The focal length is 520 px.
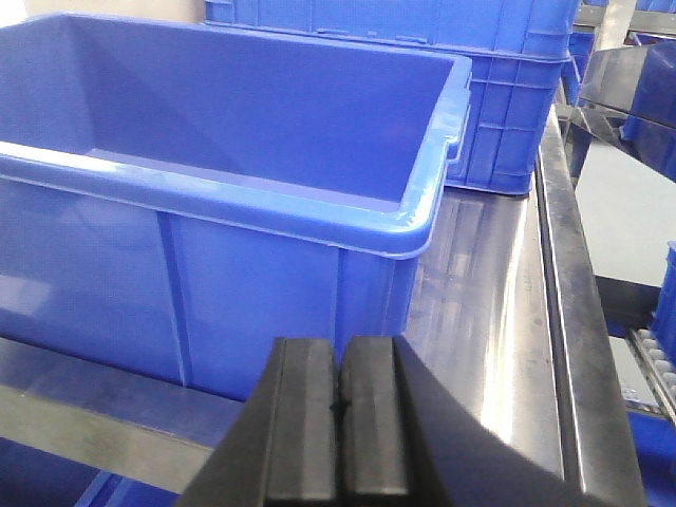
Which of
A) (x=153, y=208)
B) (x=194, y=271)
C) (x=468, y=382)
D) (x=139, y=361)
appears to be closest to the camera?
(x=153, y=208)

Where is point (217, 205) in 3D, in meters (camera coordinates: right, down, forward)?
(-0.059, -0.015, 0.255)

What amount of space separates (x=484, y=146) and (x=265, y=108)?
258 millimetres

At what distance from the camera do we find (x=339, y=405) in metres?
0.094

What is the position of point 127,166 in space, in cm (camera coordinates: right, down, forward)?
(-10.8, -3.6, 27.1)

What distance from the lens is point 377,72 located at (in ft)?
1.754

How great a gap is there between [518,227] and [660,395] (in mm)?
498

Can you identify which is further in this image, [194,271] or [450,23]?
[450,23]

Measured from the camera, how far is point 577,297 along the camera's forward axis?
0.445 m

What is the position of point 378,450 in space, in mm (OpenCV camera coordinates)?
(7, 35, 85)

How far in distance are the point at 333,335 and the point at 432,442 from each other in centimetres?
21.3

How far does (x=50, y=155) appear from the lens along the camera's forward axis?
0.275 meters

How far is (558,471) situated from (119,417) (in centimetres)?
27.3

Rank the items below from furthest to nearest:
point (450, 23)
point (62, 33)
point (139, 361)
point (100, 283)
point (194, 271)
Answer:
point (62, 33) → point (450, 23) → point (139, 361) → point (100, 283) → point (194, 271)

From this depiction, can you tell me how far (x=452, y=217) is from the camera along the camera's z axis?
1.948ft

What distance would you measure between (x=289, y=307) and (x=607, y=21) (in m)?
0.743

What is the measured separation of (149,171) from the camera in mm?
268

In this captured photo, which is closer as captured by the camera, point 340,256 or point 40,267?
point 340,256

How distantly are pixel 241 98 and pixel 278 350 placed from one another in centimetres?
52.4

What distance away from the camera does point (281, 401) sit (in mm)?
92

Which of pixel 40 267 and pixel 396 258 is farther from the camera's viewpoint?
pixel 40 267

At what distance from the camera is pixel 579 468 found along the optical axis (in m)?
0.308

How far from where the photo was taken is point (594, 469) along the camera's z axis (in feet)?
1.004
